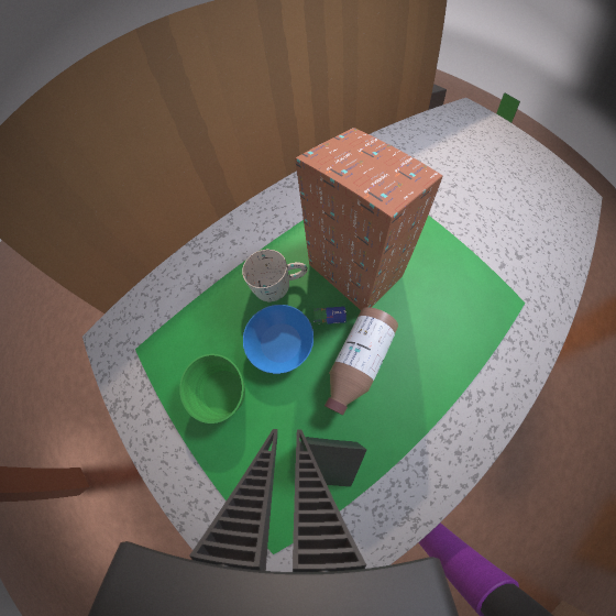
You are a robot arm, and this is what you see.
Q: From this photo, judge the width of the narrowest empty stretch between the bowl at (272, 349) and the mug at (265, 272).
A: 2 centimeters
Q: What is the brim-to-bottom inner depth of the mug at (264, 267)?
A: 5 centimeters
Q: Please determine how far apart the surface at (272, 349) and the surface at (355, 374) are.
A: 15 centimeters
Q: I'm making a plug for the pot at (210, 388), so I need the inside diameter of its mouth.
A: 10 centimeters
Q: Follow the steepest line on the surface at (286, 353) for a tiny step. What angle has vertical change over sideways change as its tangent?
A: 1 deg
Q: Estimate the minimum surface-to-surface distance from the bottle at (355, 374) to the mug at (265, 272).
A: 11 centimeters
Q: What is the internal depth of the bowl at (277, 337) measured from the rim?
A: 3 centimeters
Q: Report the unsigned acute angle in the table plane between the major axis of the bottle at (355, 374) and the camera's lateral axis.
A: 61 deg
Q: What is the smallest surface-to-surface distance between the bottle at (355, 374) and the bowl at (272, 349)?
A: 4 centimeters
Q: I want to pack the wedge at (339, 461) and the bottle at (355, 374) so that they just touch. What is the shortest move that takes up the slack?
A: 4 centimeters
